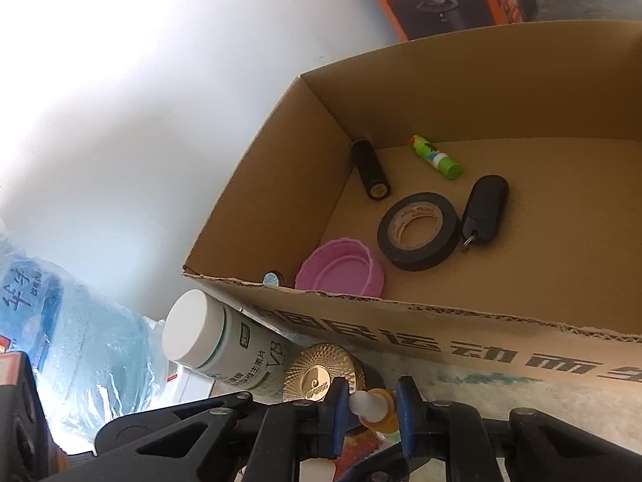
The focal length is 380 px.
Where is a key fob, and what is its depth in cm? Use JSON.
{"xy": [484, 209], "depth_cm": 27.2}
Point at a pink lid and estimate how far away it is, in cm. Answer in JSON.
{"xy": [341, 270], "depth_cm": 31.9}
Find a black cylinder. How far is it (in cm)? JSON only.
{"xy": [371, 168], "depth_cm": 34.6}
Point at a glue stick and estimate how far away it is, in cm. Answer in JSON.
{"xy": [435, 156], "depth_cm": 31.7}
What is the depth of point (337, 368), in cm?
23.6
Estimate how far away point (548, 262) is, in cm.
24.4
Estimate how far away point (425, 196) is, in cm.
30.2
